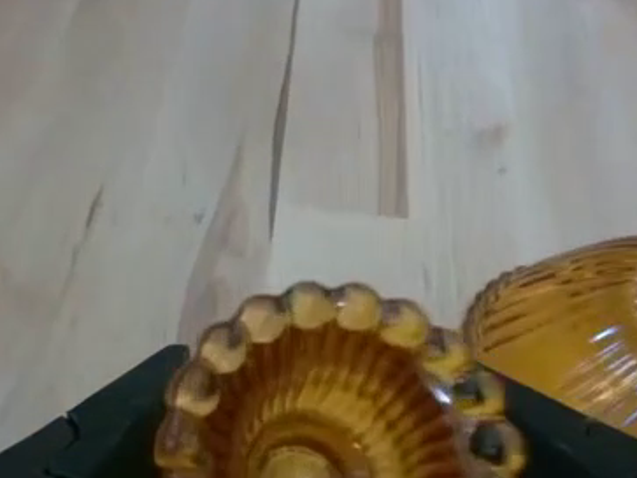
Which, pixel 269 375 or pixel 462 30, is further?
pixel 462 30

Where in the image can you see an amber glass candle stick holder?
[339, 438]

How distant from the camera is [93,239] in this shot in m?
0.166

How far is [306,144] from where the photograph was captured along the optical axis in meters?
0.201

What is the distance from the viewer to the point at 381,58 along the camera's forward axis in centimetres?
23.3

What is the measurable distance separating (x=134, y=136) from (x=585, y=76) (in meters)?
0.183

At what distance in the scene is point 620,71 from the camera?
253 millimetres

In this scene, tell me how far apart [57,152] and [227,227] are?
63mm

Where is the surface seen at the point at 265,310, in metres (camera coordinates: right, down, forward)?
(-0.007, 0.009, 0.072)

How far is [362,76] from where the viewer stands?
8.87 inches

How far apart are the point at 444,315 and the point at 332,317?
0.357ft

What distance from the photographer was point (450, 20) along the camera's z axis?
0.831 ft

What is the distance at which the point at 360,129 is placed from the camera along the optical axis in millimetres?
210

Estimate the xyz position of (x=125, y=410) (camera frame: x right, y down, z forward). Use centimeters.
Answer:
(-2.6, 2.3, 7.3)

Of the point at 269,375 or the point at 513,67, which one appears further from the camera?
the point at 513,67

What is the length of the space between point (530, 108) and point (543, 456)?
186 millimetres

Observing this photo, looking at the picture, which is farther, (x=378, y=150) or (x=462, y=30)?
(x=462, y=30)

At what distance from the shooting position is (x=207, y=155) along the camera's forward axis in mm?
191
